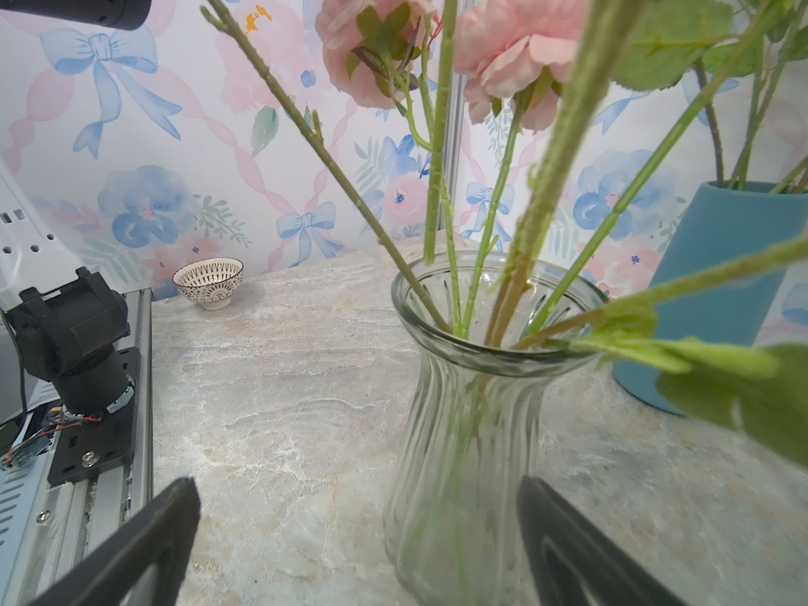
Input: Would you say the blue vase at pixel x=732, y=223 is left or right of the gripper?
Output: right
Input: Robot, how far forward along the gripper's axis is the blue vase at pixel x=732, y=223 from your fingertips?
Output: approximately 22cm
